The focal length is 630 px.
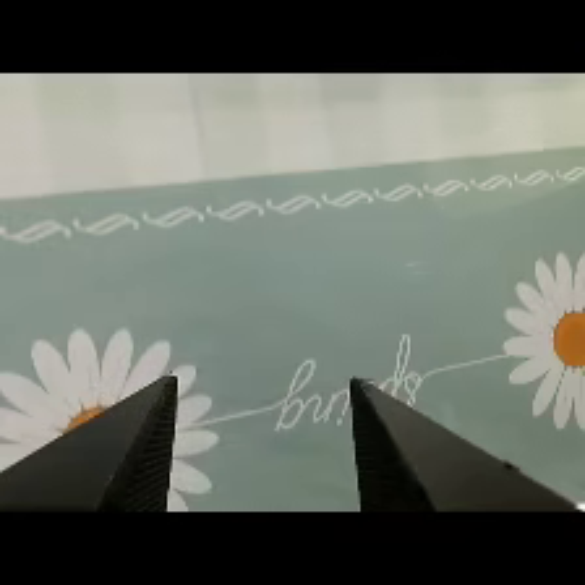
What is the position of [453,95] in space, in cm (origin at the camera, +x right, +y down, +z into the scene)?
(11.6, -13.3, 40.2)

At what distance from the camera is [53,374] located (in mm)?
310

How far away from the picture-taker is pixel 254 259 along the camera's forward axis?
1.147 feet

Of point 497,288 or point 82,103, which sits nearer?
point 82,103

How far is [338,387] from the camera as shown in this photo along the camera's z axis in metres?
0.365

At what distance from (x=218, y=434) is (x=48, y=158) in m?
0.168

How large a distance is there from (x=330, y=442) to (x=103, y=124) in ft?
0.706

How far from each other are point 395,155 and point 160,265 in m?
0.161

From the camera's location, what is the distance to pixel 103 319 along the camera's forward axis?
1.049 feet

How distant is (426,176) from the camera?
0.392 metres

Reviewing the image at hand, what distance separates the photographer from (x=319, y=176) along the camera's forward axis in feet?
1.201

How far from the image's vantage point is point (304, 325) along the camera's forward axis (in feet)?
1.175

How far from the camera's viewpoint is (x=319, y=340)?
361mm

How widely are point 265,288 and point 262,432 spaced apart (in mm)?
80

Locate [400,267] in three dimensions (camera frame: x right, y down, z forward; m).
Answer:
(0.078, -0.021, 0.382)

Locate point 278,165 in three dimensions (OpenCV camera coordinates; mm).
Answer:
(3, -78, 358)

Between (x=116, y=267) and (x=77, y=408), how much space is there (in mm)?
74

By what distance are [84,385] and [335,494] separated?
156 millimetres

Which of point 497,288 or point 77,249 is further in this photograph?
point 497,288

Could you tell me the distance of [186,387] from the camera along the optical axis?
333 millimetres
